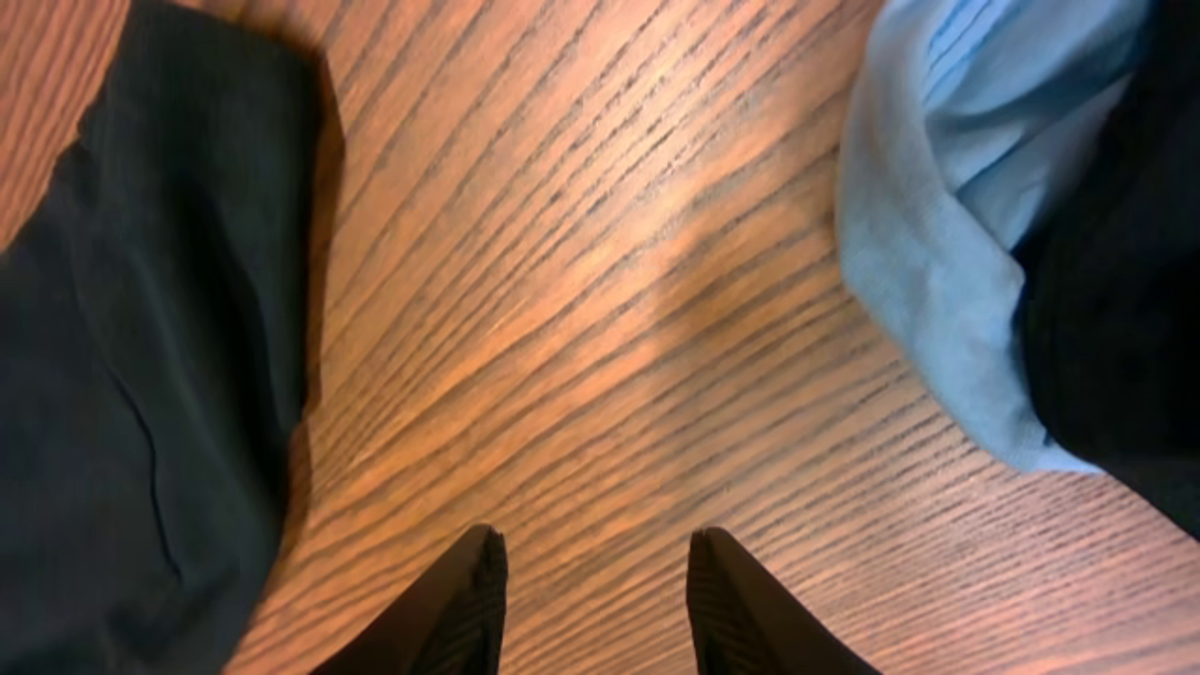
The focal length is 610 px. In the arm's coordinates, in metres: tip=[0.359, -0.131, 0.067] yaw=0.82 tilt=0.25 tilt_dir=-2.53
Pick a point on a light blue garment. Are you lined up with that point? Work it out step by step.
Light blue garment: at (994, 75)
Spot straight below the gripper: (664, 365)
Gap right in the picture ≈ 0.058 m
Gap up in the picture ≈ 0.071 m
Picture right, in the arm's axes = (cos(yaw), sin(yaw)) = (cos(0.82), sin(0.82)) = (0.682, 0.731)
Picture up, in the arm's axes = (-sin(yaw), cos(yaw)) = (-0.731, 0.682)
Move = gap right × picture right + gap up × picture up = 0.058 × (0.682, 0.731) + 0.071 × (-0.731, 0.682) = (-0.012, 0.091) m
Target = tip + move = (0.359, -0.131) + (-0.012, 0.091) = (0.347, -0.040) m
Length of the move = √((-0.012)² + 0.091²) = 0.092 m
Lined up (within 0.02 m)? 0.092 ≥ 0.02, so no
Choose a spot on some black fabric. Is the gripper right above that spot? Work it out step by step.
Black fabric: at (1110, 255)
Spot straight below the gripper: (664, 365)
Gap right in the picture ≈ 0.082 m
Gap up in the picture ≈ 0.041 m
Picture right, in the arm's axes = (cos(yaw), sin(yaw)) = (cos(0.82), sin(0.82)) = (0.682, 0.731)
Picture up, in the arm's axes = (-sin(yaw), cos(yaw)) = (-0.731, 0.682)
Move = gap right × picture right + gap up × picture up = 0.082 × (0.682, 0.731) + 0.041 × (-0.731, 0.682) = (0.026, 0.088) m
Target = tip + move = (0.359, -0.131) + (0.026, 0.088) = (0.385, -0.043) m
Length of the move = √(0.026² + 0.088²) = 0.092 m
Lined up (within 0.02 m)? 0.092 ≥ 0.02, so no
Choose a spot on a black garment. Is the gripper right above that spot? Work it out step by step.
Black garment: at (152, 263)
Spot straight below the gripper: (664, 365)
Gap right in the picture ≈ -0.168 m
Gap up in the picture ≈ 0.017 m
Picture right, in the arm's axes = (cos(yaw), sin(yaw)) = (cos(0.82), sin(0.82)) = (0.682, 0.731)
Picture up, in the arm's axes = (-sin(yaw), cos(yaw)) = (-0.731, 0.682)
Move = gap right × picture right + gap up × picture up = -0.168 × (0.682, 0.731) + 0.017 × (-0.731, 0.682) = (-0.127, -0.111) m
Target = tip + move = (0.359, -0.131) + (-0.127, -0.111) = (0.232, -0.242) m
Length of the move = √((-0.127)² + (-0.111)²) = 0.169 m
Lined up (within 0.02 m)? 0.169 ≥ 0.02, so no
